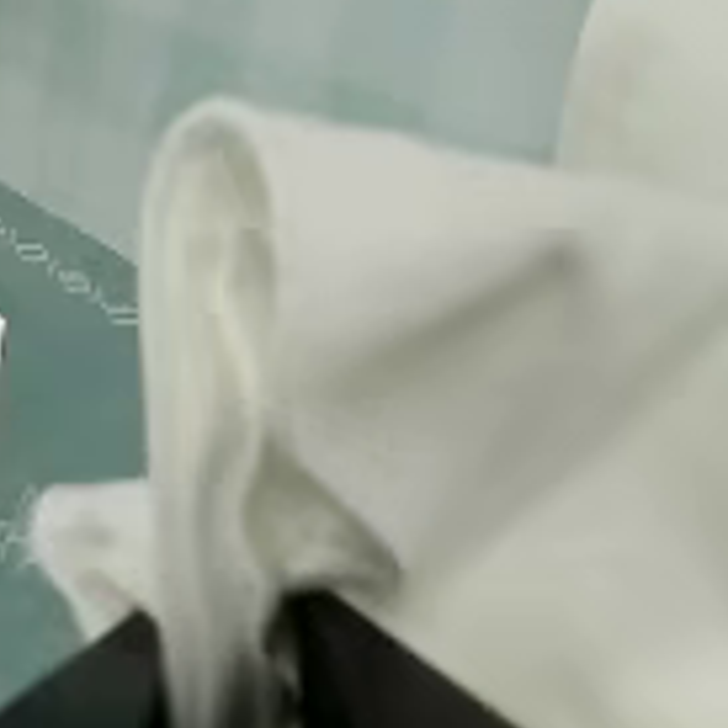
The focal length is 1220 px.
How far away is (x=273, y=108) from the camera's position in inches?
13.65

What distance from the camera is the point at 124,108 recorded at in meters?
0.41

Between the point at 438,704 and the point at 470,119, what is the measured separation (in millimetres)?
177

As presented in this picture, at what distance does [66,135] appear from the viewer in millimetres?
437

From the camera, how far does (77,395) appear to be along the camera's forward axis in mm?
447

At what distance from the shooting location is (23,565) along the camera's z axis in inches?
19.31

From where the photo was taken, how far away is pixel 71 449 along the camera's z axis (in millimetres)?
452

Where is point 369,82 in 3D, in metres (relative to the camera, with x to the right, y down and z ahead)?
(0.001, -0.073, 0.317)

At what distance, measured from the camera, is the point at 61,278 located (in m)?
0.45

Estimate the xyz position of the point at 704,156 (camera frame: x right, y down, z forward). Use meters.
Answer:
(0.059, -0.036, 0.222)

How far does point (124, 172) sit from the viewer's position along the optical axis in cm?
40.9

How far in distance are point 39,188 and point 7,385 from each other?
0.09 metres

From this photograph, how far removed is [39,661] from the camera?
48.5 cm

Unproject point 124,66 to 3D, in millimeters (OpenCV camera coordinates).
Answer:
(-80, -100, 403)
